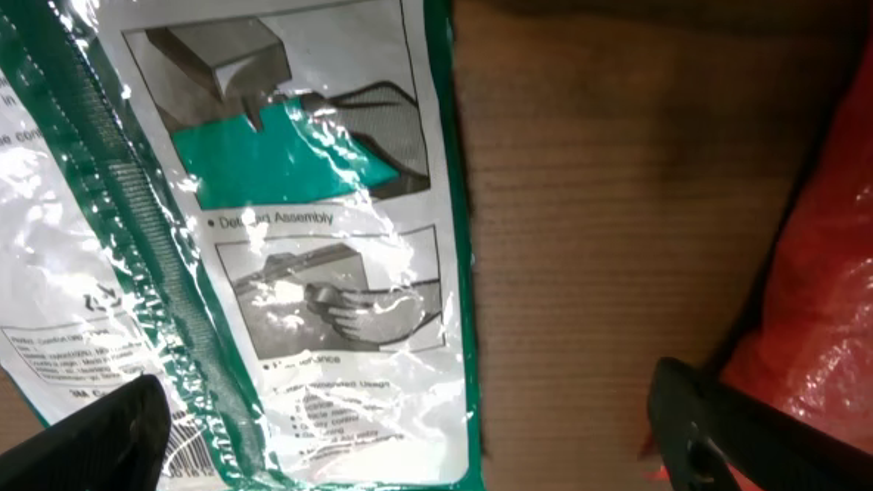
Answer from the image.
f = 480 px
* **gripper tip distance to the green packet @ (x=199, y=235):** 57 mm
